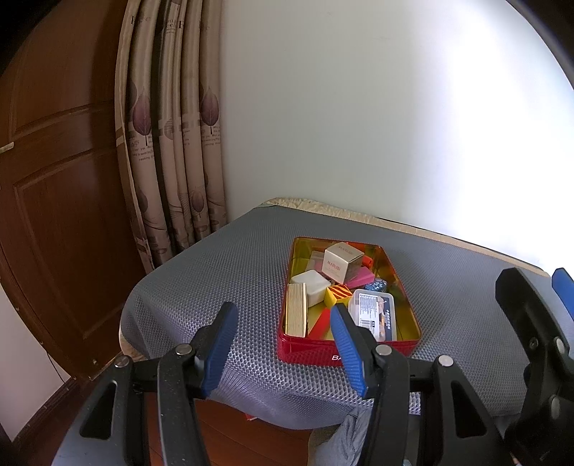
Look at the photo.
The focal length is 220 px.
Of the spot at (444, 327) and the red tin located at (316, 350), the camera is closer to the red tin located at (316, 350).
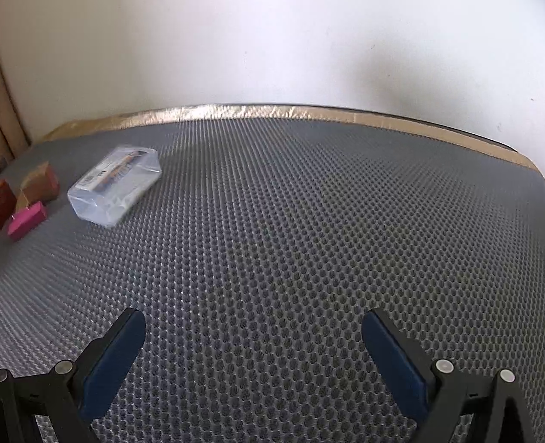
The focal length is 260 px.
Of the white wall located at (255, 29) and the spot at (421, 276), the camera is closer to the spot at (421, 276).
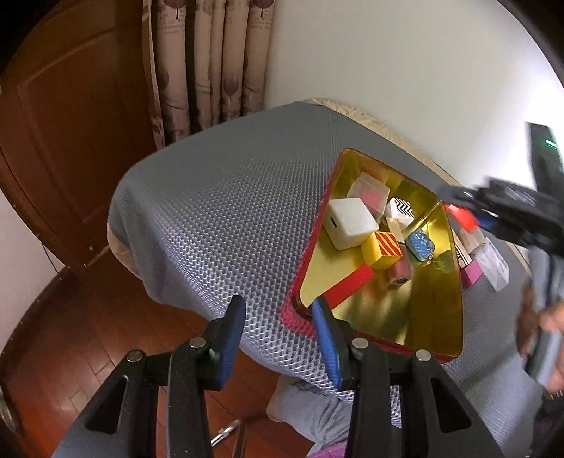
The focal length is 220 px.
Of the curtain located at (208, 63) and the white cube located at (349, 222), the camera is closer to the white cube.
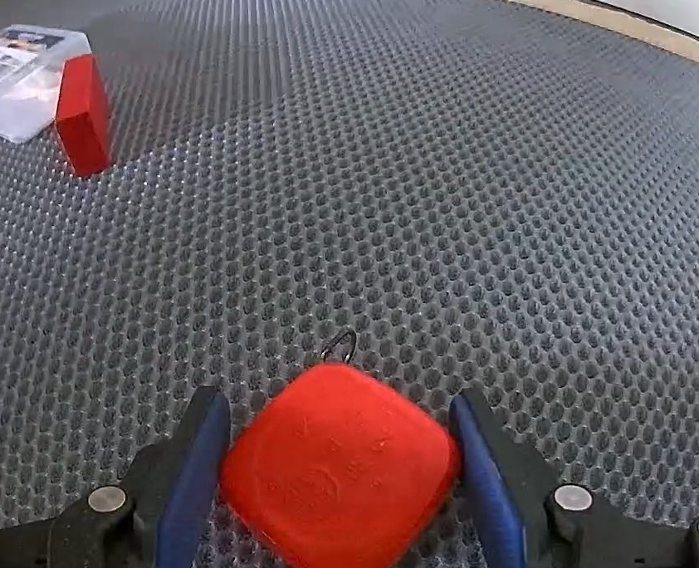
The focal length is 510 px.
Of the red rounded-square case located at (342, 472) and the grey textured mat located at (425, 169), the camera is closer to the red rounded-square case.
